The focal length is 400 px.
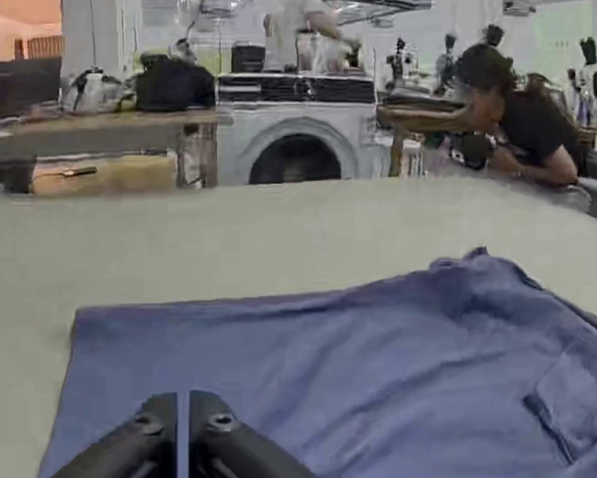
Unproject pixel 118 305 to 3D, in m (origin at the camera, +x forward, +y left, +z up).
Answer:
(0.413, 0.197, -0.078)

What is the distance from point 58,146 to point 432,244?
3.450 ft

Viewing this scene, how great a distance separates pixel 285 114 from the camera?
50.98 inches

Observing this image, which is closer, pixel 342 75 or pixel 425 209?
pixel 425 209

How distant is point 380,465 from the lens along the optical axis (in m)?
0.28

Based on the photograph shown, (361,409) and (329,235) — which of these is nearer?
(361,409)

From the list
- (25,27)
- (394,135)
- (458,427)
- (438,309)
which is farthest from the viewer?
(25,27)

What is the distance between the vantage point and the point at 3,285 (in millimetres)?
433

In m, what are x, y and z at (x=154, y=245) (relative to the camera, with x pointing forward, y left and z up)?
(0.626, 0.234, -0.012)

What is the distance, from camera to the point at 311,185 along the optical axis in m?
1.05

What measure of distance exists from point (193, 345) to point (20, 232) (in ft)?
1.57

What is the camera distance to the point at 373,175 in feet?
4.95

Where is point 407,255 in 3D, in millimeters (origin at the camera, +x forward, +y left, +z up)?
(659, -180, -28)

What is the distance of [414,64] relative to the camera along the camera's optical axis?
621.9 cm

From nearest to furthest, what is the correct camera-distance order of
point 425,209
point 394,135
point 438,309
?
point 438,309 → point 425,209 → point 394,135

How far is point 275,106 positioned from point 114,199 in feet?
2.11

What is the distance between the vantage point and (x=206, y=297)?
48.3cm

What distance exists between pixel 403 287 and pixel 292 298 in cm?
14.0

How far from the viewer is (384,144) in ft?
5.00

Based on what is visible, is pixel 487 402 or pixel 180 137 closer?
pixel 487 402

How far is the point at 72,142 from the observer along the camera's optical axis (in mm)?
1012

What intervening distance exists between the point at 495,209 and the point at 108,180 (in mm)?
1374

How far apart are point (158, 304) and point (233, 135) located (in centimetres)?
92.7
